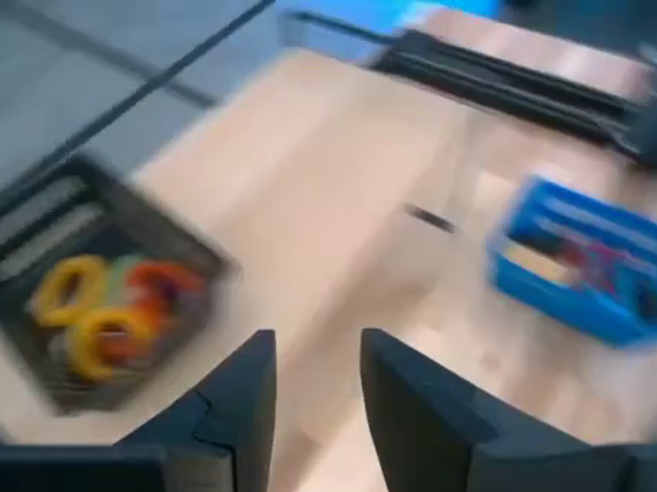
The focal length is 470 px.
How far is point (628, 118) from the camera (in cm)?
55.1
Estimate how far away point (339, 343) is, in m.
0.440
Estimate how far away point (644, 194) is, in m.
0.506
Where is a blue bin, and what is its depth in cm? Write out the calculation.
Pixel: (559, 212)
Endpoints: (571, 326), (623, 210)
Size in the image = √((623 - 571)² + (326 - 210)²) = 127 px
Actual size ≈ 11.7 cm
Depth = focal length · actual size / size in the image = 470 · 11.7 / 127 = 43.3 cm
